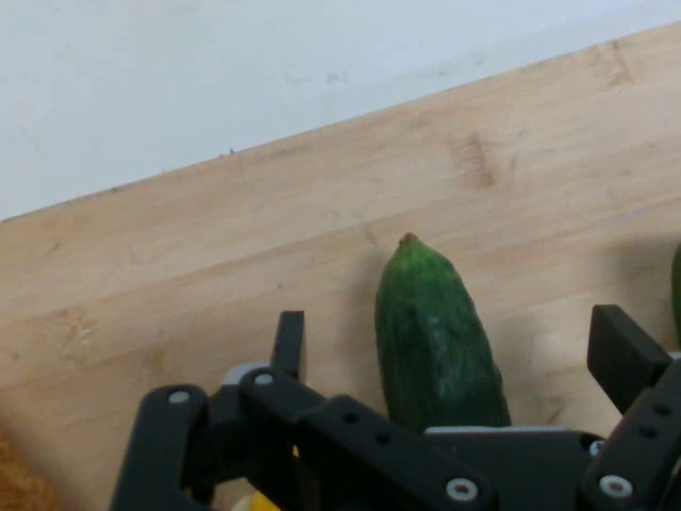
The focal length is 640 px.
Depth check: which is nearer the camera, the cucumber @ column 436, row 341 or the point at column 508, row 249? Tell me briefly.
The cucumber @ column 436, row 341 is in front.
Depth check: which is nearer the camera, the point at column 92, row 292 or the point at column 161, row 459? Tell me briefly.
The point at column 161, row 459 is in front.
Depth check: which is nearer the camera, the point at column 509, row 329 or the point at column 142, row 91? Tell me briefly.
The point at column 509, row 329 is in front.
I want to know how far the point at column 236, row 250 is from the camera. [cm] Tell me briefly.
Looks like 25.8 cm.
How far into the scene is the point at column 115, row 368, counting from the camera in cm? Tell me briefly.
Maybe 25.3 cm.
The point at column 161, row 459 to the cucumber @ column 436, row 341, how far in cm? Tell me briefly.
My estimate is 10.4 cm.
